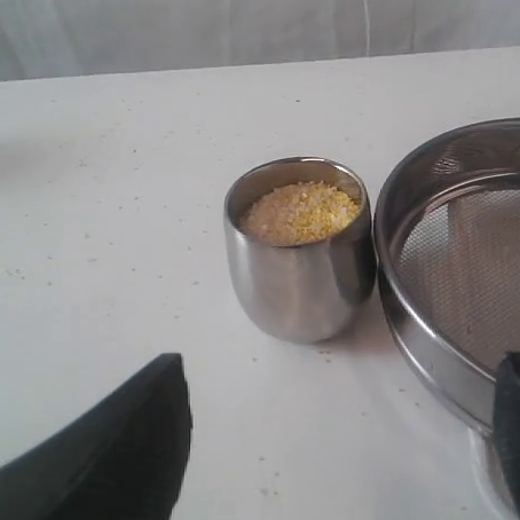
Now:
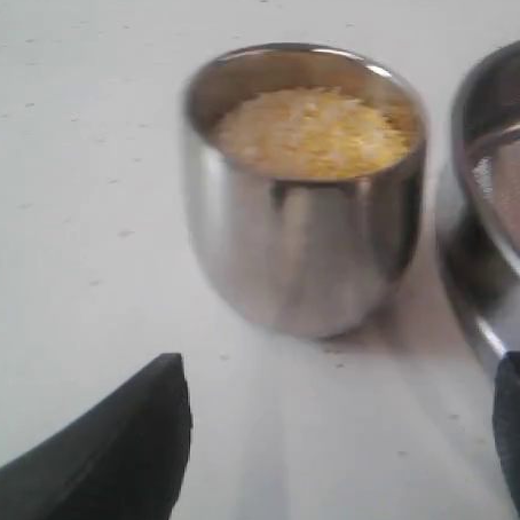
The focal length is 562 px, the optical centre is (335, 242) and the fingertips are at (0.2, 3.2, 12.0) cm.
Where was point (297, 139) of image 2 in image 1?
[293, 217]
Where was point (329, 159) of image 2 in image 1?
[311, 228]
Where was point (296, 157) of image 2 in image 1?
[291, 229]
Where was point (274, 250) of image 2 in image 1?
[278, 289]
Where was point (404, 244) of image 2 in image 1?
[363, 280]
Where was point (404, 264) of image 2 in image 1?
[368, 292]
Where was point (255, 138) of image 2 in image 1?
[268, 219]
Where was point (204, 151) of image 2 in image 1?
[235, 232]
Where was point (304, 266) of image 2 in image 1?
[296, 299]
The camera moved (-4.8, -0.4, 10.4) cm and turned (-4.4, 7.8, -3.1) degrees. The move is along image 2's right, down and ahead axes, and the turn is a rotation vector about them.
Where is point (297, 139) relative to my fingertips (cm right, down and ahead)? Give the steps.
Same point in image 1: (293, 217)
Lens distortion: small
Without the rotation = (293, 217) rotated by (4.4, -7.8, 3.1) degrees = (217, 168)
Shift in x = 217 − 297 = -80 px
Pixels from centre = 217 − 335 = -118 px
Depth = (focal length × move right − pixels from centre × move ahead) ÷ shift = (562 × (-4.8) − (-118) × 10.4) ÷ (-80) = (-2697.6 − (-1227.2)) ÷ (-80) = -1470.4 ÷ (-80) = 18.4 cm
Right of the camera = (x − centre x) × depth ÷ focal length = (297 − 335) × 18.4 ÷ 562 = -1.2 cm
Down from the camera = (y − centre y) × depth ÷ focal length = (139 − 242) × 18.4 ÷ 562 = -3.4 cm
From the fingertips = (right, down, depth) − fingertips = (-1.2, -3.4, 18.4) − (0.2, 3.2, 12.0) = (-1.4, -6.6, 6.4) cm
Between the fingers? no
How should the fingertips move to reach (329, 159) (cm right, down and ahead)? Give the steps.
Same point in image 1: (311, 228)
Lens distortion: small
Without the rotation = (311, 228) rotated by (4.4, -7.8, 3.1) degrees = (235, 181)
Shift in x = 235 − 329 = -94 px
Pixels from centre = 235 − 335 = -100 px
Depth = (focal length × move right − pixels from centre × move ahead) ÷ shift = (562 × (-4.8) − (-100) × 10.4) ÷ (-94) = (-2697.6 − (-1040)) ÷ (-94) = -1657.6 ÷ (-94) = 17.6 cm
Right of the camera = (x − centre x) × depth ÷ focal length = (329 − 335) × 17.6 ÷ 562 = -0.2 cm
Down from the camera = (y − centre y) × depth ÷ focal length = (159 − 242) × 17.6 ÷ 562 = -2.6 cm
From the fingertips = (right, down, depth) − fingertips = (-0.2, -2.6, 17.6) − (0.2, 3.2, 12.0) = (-0.4, -5.8, 5.6) cm
Between the fingers? no
